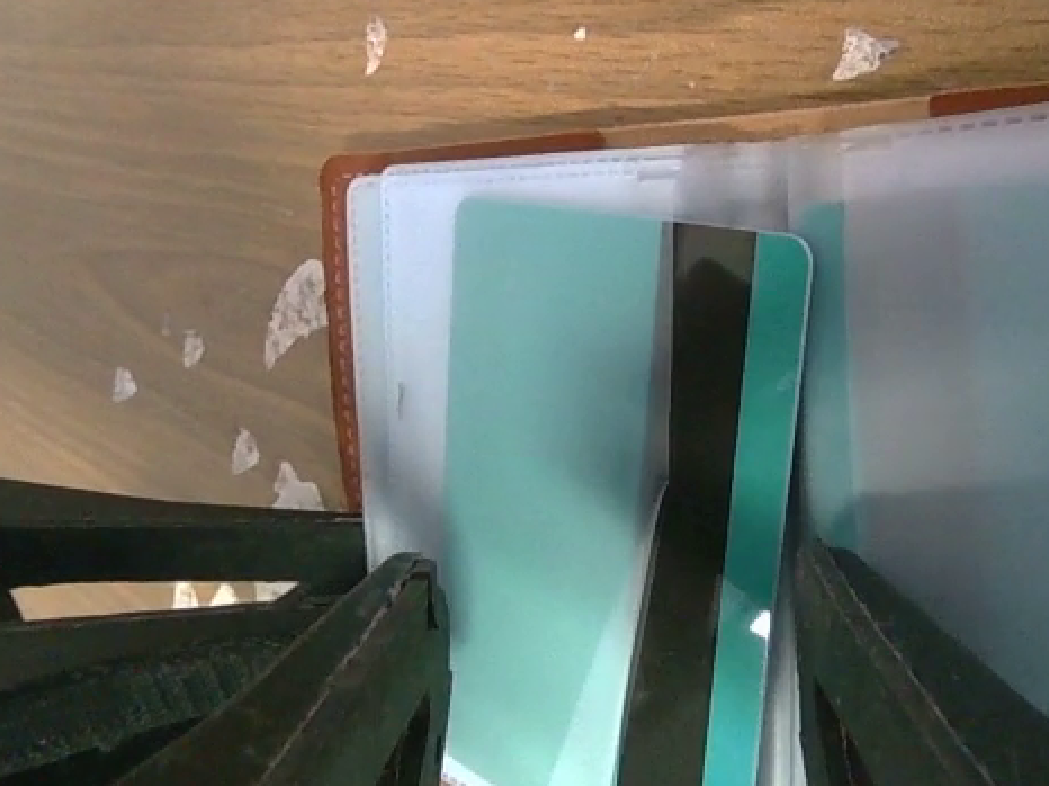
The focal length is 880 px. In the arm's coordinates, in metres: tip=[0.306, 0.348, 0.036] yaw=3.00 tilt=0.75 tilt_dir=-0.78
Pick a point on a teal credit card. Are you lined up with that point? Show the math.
Teal credit card: pixel (626, 352)
Going straight down, the gripper lands at: (682, 570)
Gap right in the image ≈ -0.007 m
Gap up in the image ≈ 0.025 m
Image right, in the arm's axes = (cos(yaw), sin(yaw)) = (cos(3.00), sin(3.00)) = (-0.990, 0.141)
Image up, in the arm's axes = (-sin(yaw), cos(yaw)) = (-0.141, -0.990)
Move = gap right * image right + gap up * image up = -0.007 * (-0.990, 0.141) + 0.025 * (-0.141, -0.990) = (0.003, -0.026) m
Target = tip + move = (0.306, 0.348) + (0.003, -0.026) = (0.309, 0.322) m
Distance to move = sqrt(0.003^2 + (-0.026)^2) = 0.026 m
Lined up (within 0.02 m)? 0.026 >= 0.02, so no
